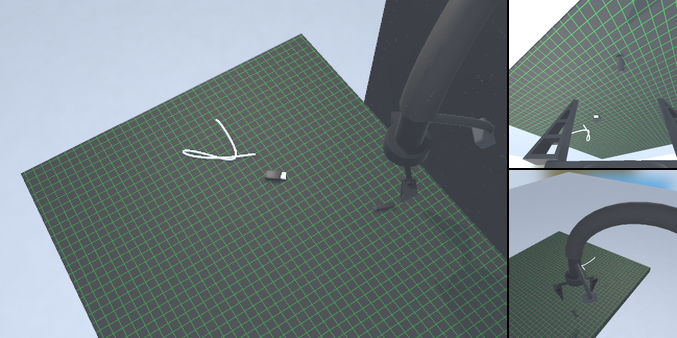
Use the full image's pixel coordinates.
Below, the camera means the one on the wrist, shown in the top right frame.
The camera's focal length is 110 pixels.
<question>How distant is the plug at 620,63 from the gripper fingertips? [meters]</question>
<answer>about 0.101 m</answer>
